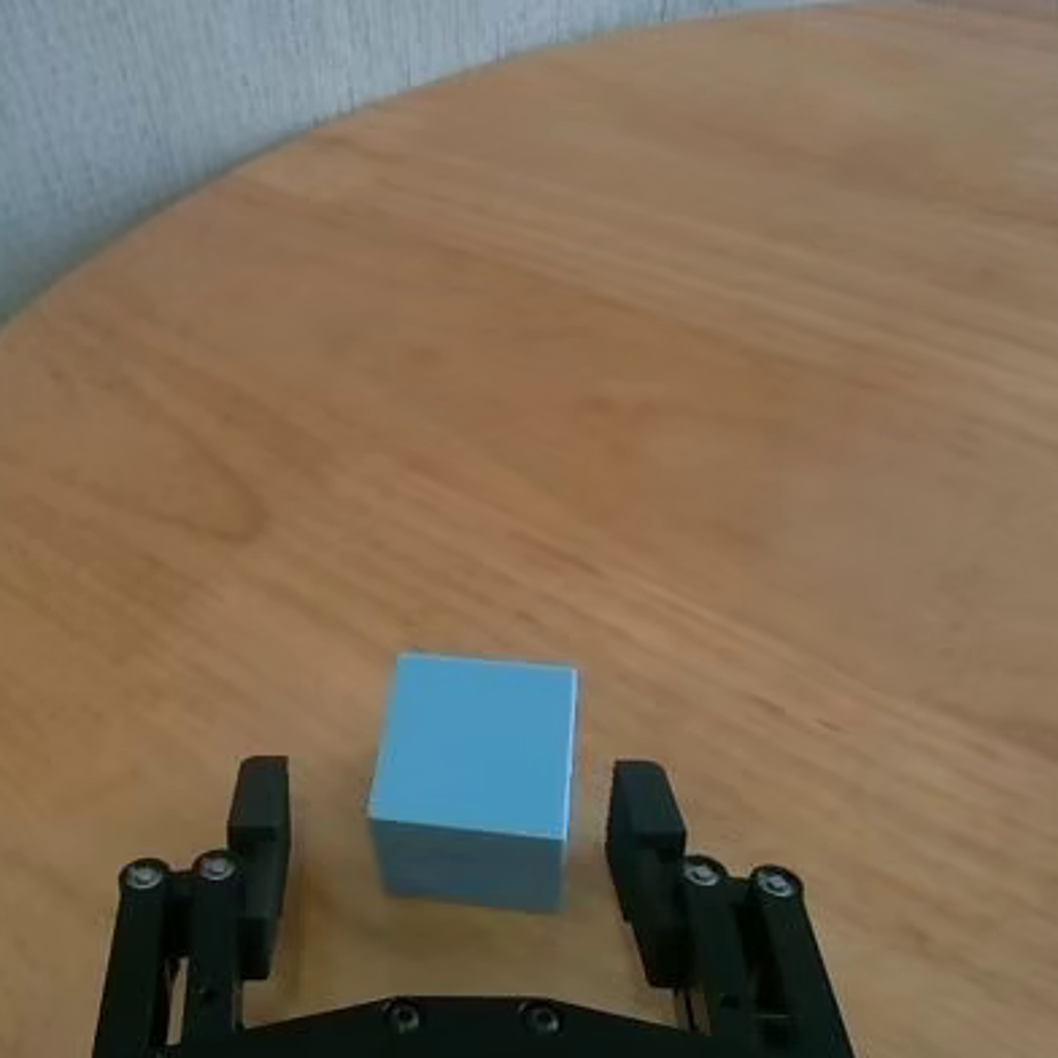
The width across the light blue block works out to 30 mm.
